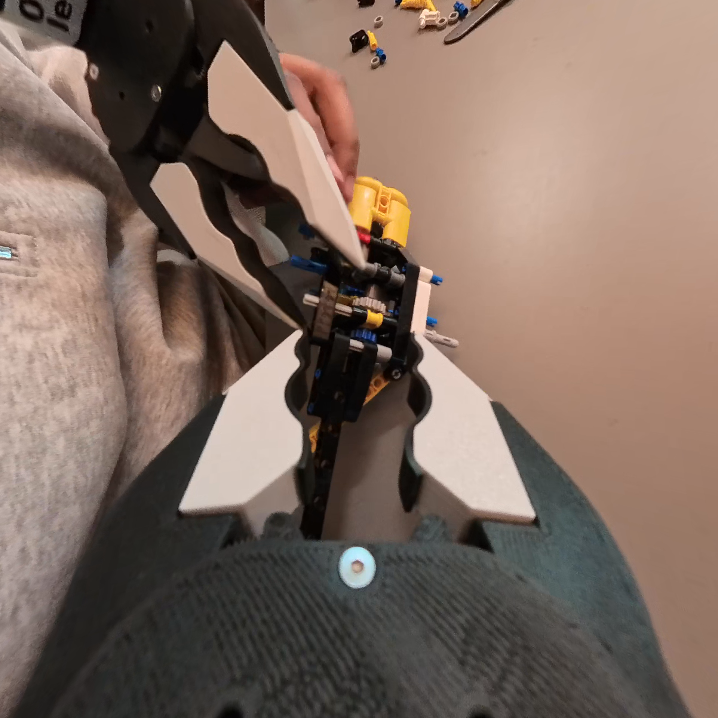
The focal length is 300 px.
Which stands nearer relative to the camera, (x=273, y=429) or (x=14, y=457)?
(x=273, y=429)

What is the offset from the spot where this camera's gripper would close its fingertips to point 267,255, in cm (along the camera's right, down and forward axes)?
(-5.5, -4.8, 2.8)

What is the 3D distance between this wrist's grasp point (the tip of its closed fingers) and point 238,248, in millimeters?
69

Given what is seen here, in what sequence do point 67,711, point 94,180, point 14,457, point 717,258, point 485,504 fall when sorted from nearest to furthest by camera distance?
1. point 67,711
2. point 485,504
3. point 14,457
4. point 717,258
5. point 94,180

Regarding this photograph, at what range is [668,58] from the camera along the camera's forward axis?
6.89 inches

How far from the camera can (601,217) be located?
0.552 feet

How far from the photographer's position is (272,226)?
251mm

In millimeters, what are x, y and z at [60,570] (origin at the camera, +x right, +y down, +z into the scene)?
(-125, 88, 126)

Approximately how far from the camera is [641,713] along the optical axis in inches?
1.45

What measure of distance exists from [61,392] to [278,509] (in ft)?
0.456

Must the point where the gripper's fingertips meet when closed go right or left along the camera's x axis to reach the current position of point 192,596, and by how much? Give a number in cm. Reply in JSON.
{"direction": "left", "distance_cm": 2.6}

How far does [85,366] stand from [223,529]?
144mm

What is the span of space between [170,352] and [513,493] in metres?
0.194

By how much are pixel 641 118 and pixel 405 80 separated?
0.164m

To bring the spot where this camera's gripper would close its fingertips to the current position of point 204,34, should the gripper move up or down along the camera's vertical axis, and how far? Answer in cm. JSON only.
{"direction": "up", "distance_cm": 11.7}

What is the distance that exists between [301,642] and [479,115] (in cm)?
28.3

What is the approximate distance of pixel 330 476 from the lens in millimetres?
141

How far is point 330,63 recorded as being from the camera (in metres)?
0.274

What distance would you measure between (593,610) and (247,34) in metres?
0.195

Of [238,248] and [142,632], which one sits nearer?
[142,632]

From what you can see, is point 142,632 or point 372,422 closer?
point 142,632

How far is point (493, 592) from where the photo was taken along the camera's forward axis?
0.155ft

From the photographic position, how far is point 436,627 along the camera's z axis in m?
0.043

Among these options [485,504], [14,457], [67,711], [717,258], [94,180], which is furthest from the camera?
[94,180]

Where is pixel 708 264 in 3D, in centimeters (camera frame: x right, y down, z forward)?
(17.1, -4.6, 14.7)

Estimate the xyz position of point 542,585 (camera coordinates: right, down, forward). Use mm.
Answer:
(31, 38, 51)

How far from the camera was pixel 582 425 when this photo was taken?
0.491ft
